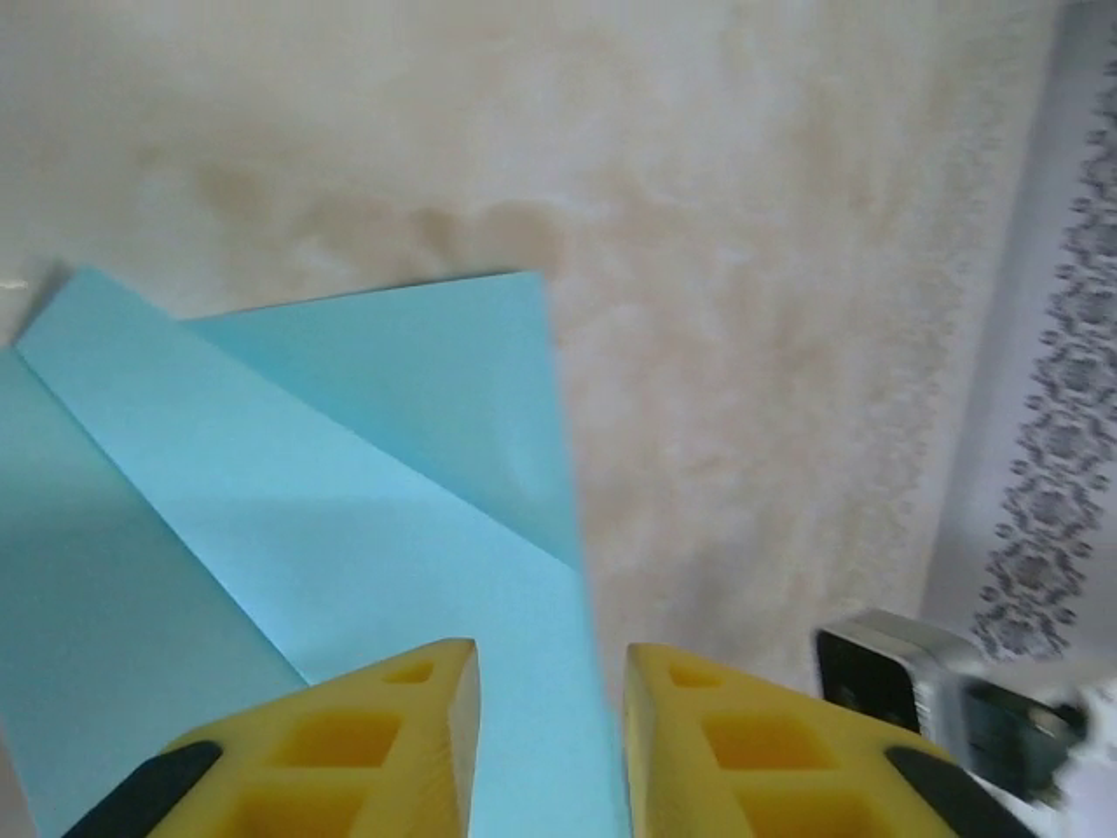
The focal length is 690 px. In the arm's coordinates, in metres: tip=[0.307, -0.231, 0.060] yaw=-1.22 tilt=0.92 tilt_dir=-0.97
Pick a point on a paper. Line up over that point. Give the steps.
Paper: at (358, 563)
Where the gripper would land: (353, 579)
Error right in the image ≈ 0.001 m
Error up in the image ≈ 0.002 m
Image right, in the arm's axes = (cos(yaw), sin(yaw)) = (cos(-1.22), sin(-1.22)) = (0.344, -0.939)
Image up, in the arm's axes = (-sin(yaw), cos(yaw)) = (0.939, 0.344)
Move = error right · image right + error up · image up = 0.001 · (0.344, -0.939) + 0.002 · (0.939, 0.344) = (0.002, 0.000) m
Target = tip + move = (0.307, -0.231) + (0.002, 0.000) = (0.309, -0.231) m
Length of the move = √(0.002² + 0.000²) = 0.002 m
Lined up already (within 0.02 m)? 0.002 < 0.02, so yes
